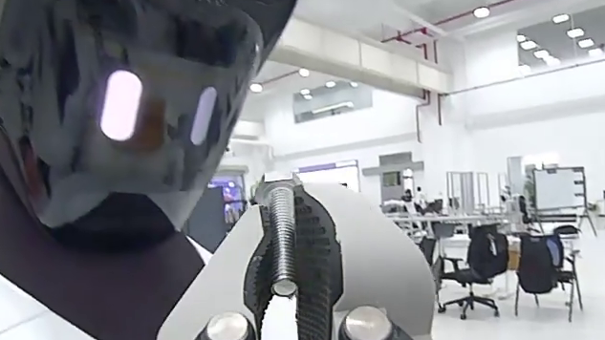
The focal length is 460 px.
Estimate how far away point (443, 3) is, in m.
6.332
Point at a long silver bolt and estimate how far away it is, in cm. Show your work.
Position in the image: (280, 203)
Endpoints: (280, 184), (286, 296)
Apparent size = √((286 − 280)² + (296 − 184)²) = 112 px
Real size ≈ 3.0 cm
Depth = focal length × real size / apparent size = 460 × 3.0 / 112 = 12.3 cm
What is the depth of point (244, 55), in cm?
27.5
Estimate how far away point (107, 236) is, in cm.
29.7
